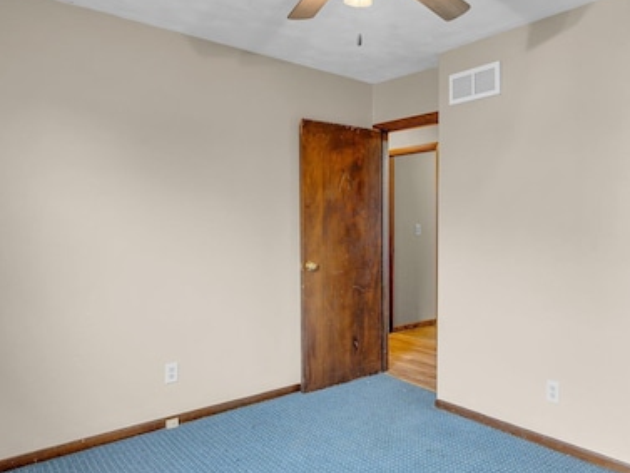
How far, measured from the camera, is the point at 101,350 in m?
3.06

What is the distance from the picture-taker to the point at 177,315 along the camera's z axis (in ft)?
10.8

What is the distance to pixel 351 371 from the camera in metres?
4.04

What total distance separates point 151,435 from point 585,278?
267 centimetres

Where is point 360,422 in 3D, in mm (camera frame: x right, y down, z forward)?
(301, 1176, 3172)

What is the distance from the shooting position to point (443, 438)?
9.33 feet

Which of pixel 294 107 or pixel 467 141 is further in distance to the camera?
pixel 294 107

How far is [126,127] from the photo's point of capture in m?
3.11

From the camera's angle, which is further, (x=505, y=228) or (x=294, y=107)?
(x=294, y=107)

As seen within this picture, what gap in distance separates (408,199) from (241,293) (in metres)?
2.94

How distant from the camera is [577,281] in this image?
248 centimetres

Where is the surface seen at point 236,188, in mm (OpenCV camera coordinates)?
(-509, -331, 3505)

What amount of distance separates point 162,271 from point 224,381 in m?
0.86

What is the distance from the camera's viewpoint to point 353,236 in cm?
401

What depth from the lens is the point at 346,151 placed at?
13.0ft

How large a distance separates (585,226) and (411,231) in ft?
11.2

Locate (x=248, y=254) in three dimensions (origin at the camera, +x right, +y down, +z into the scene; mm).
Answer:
(-439, 125, 3571)

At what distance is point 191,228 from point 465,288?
1.80 m

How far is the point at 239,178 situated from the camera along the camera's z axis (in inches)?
138

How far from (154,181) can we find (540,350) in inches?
98.1

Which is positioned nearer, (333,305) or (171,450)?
(171,450)
